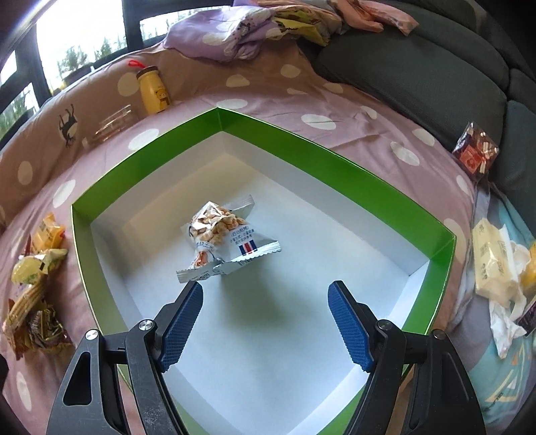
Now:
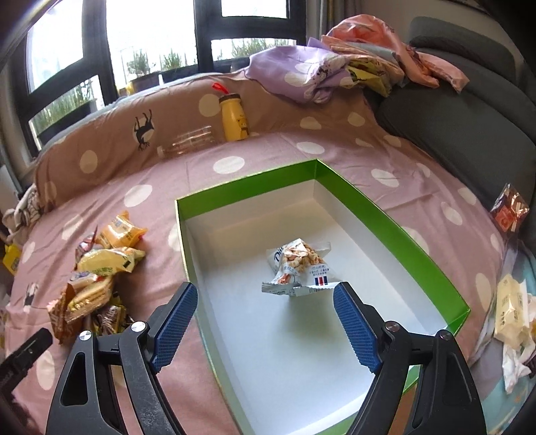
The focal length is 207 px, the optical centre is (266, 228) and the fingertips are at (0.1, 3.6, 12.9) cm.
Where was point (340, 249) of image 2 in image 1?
[267, 201]
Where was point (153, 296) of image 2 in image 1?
[73, 293]
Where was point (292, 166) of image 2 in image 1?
[191, 121]
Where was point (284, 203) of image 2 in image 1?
[195, 166]
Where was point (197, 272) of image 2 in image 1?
[107, 271]
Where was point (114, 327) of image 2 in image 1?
[40, 332]
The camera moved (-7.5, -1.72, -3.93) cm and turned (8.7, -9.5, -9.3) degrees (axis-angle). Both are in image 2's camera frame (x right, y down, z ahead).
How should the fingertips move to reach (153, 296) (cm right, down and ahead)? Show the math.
Match in image 1: (73, 293)
Lens distortion: too large to triangulate
Depth by eye: about 22.5 cm
Right of the camera: about -14.3 cm
Down from the camera: about 8.6 cm
From the fingertips = (right, down, depth) - fingertips = (-14.3, 8.6, 22.5) - (0.1, 3.6, 12.9) = (-14.4, 5.0, 9.6) cm
Between the fingers? no
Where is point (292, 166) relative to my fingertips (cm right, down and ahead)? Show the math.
Match in image 1: (191, 121)
Lens distortion: too large to triangulate
Depth by eye: about 27.9 cm
Right of the camera: about 3.7 cm
Down from the camera: about -8.7 cm
From the fingertips = (right, down, depth) - fingertips = (3.7, -8.7, 27.9) - (0.1, 3.6, 12.9) = (3.6, -12.3, 15.0) cm
Between the fingers? no
